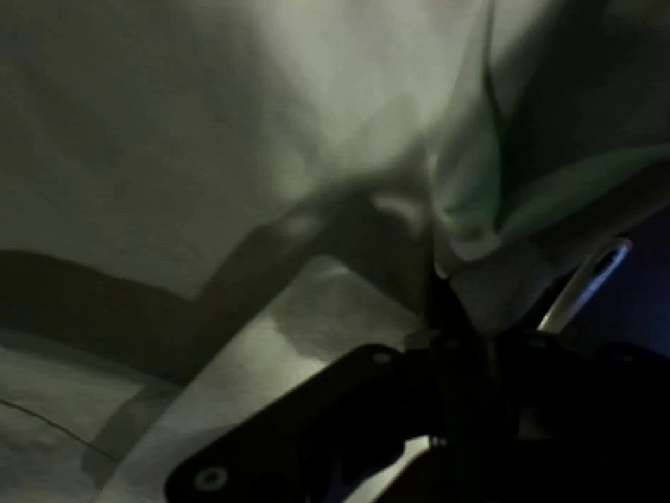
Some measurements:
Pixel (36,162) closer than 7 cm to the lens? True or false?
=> false
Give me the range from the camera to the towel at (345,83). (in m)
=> approximately 0.144 m
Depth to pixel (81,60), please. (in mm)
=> approximately 133 mm
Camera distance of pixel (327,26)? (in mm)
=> approximately 136 mm
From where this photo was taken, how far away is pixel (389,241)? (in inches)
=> approximately 6.5 in
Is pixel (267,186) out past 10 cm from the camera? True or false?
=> true
